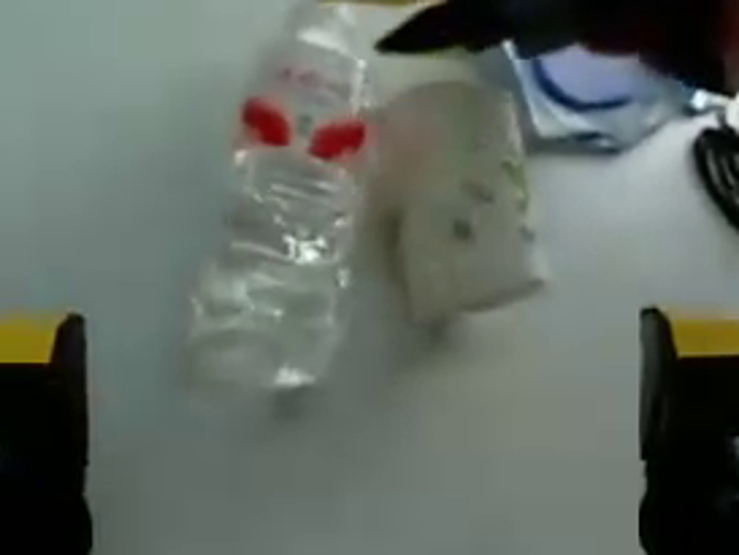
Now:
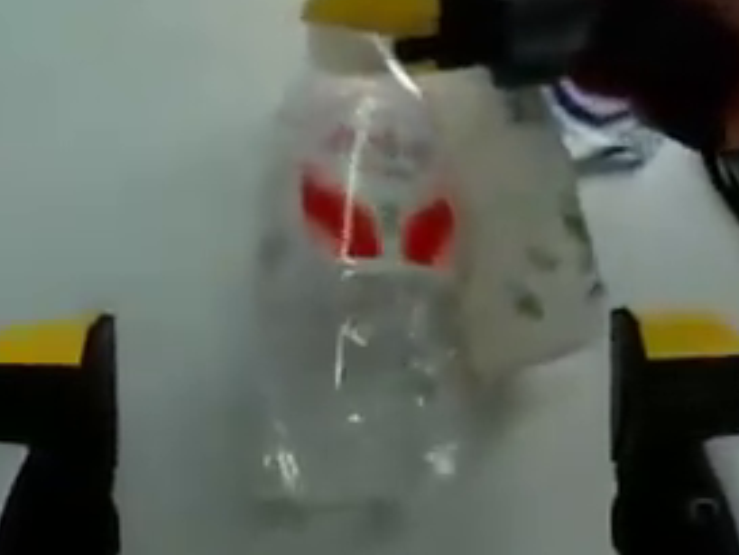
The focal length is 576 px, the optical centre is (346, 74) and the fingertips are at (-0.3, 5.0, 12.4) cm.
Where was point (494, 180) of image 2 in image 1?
[433, 126]
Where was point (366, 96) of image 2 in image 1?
[315, 39]
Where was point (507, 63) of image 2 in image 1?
[496, 22]
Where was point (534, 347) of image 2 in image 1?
[471, 292]
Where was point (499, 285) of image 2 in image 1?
[430, 219]
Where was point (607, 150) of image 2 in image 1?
[583, 134]
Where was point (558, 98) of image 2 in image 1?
[538, 79]
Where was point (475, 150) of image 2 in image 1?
[422, 97]
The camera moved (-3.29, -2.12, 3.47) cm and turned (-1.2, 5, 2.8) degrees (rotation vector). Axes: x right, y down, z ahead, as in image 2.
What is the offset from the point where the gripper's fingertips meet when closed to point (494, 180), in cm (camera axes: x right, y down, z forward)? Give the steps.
In image 1: (433, 126)
Lens distortion: small
With the camera's turn undone = (433, 126) rotated by (1.2, -5, -2.8) degrees = (384, 110)
Disparity in x = 384 − 494 = -110 px
Pixels from centre = 384 − 346 = 38 px
Depth = (focal length × move right − pixels from centre × move ahead) / disparity = (576 × (-3.29) − 38 × 3.47) / (-110) = (-1895.04 − 131.86) / (-110) = -2026.9 / (-110) = 18.4 cm
Right of the camera ≈ 4.9 cm
Down from the camera ≈ 3.5 cm
From the fingertips = (right, down, depth) − fingertips = (4.9, 3.5, 18.4) − (-0.3, 5.0, 12.4) = (5.2, -1.5, 6.0) cm
Between the fingers? no
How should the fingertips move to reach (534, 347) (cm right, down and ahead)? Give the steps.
In image 1: (471, 292)
Lens distortion: too large to triangulate
Estimated depth ≈ 16.9 cm
Right of the camera ≈ 6.3 cm
Down from the camera ≈ 9.1 cm
From the fingertips = (right, down, depth) − fingertips = (6.3, 9.1, 16.9) − (-0.3, 5.0, 12.4) = (6.6, 4.1, 4.5) cm
Between the fingers? no
